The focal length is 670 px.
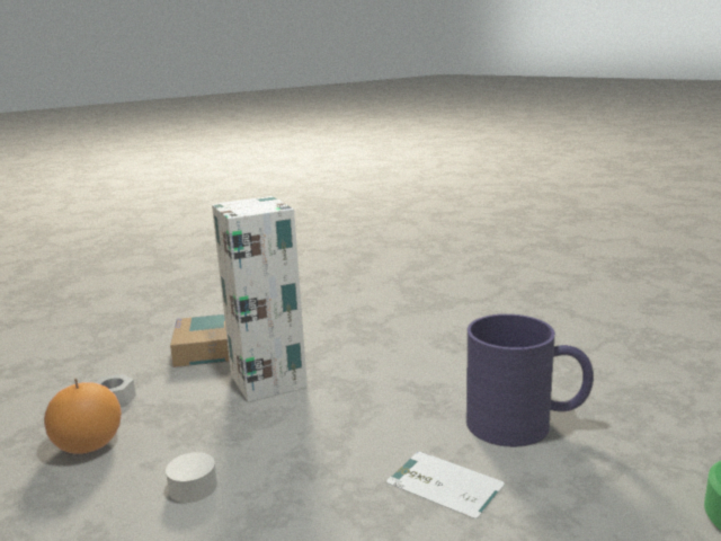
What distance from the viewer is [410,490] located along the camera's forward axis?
1.851ft

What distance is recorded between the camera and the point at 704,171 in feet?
5.688

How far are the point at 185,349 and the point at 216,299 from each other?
220 millimetres

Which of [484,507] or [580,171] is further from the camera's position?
[580,171]

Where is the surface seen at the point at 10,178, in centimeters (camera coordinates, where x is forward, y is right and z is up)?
(204.9, -106.5, 28.0)

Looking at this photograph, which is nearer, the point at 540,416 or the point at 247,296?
the point at 540,416

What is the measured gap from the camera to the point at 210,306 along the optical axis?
38.74 inches

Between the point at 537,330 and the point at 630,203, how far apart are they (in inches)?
36.66

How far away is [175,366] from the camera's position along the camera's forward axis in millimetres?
800

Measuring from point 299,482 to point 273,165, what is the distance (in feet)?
5.266

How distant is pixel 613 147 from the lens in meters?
2.149

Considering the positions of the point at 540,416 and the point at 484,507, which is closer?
the point at 484,507

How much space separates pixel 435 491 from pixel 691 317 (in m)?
0.501

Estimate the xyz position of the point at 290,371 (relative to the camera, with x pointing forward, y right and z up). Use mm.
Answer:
(726, -76, -109)

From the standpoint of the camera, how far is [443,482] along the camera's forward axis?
1.878ft

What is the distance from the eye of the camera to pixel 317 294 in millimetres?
1010

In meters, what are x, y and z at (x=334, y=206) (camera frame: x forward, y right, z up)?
(1.536, -0.060, 0.145)

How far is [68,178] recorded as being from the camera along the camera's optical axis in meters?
2.010

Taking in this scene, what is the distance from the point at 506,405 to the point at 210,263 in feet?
2.319

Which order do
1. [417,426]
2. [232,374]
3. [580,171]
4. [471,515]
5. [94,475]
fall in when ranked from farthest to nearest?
[580,171] > [232,374] > [417,426] > [94,475] > [471,515]

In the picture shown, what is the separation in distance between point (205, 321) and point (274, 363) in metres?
0.176

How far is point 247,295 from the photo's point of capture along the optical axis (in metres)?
0.680

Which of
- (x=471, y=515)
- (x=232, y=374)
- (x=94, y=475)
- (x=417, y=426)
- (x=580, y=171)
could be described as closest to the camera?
(x=471, y=515)
